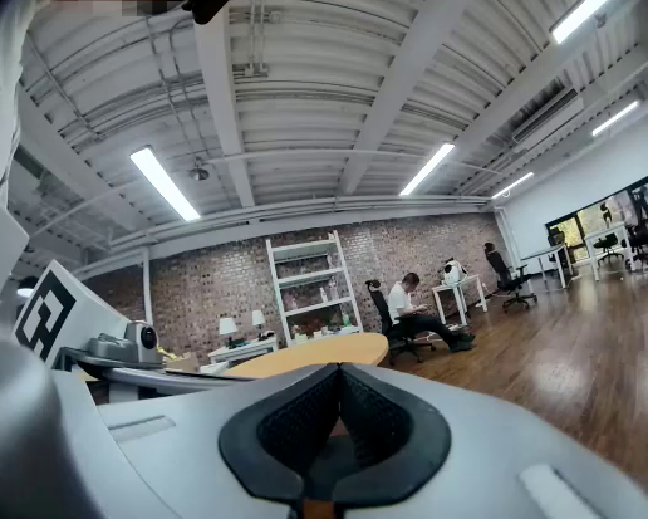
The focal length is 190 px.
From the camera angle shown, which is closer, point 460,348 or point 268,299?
point 460,348

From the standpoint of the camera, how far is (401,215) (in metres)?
3.77

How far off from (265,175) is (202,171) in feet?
3.83

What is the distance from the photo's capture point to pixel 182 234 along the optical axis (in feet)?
9.45

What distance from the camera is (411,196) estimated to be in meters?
3.36

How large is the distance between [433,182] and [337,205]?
1.97m

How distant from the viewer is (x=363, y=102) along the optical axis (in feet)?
5.83

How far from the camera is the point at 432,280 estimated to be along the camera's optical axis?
11.431 feet

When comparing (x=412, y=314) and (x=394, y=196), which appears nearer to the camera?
(x=412, y=314)

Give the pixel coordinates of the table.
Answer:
(310, 353)

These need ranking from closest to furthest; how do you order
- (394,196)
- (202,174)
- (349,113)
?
1. (202,174)
2. (349,113)
3. (394,196)

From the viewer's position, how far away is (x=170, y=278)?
2.66 meters

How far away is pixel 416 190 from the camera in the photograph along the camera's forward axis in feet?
11.43

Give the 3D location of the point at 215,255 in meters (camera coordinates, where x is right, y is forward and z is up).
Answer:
(-1.785, 2.911, 0.076)

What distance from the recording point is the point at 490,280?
3.82m

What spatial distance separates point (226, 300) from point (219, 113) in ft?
8.05

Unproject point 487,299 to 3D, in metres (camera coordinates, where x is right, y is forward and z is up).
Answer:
(3.947, 3.565, -0.932)

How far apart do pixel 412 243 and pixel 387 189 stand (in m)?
1.24
